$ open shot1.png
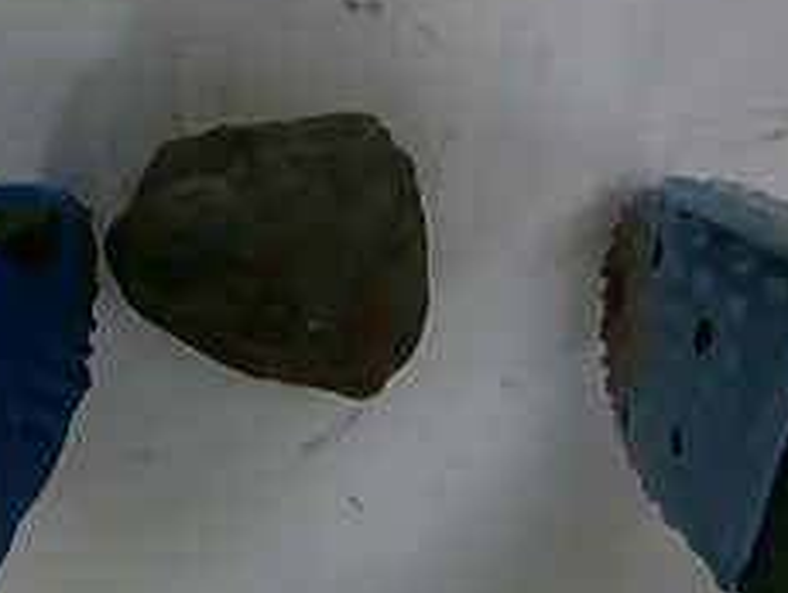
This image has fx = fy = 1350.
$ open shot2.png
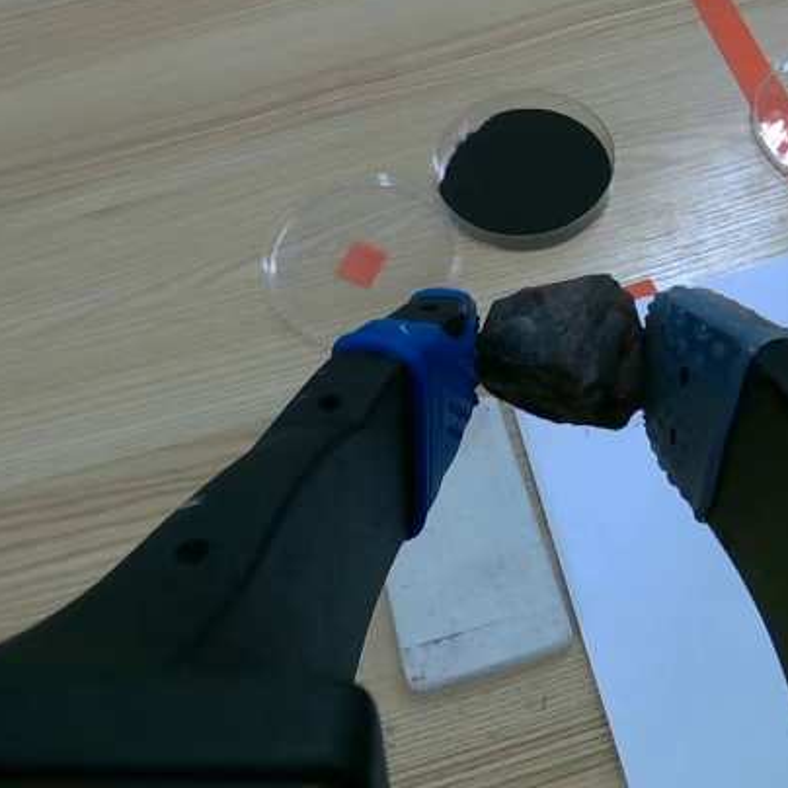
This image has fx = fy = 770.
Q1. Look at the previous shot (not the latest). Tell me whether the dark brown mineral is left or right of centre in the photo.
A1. left

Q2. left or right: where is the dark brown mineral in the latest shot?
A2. right

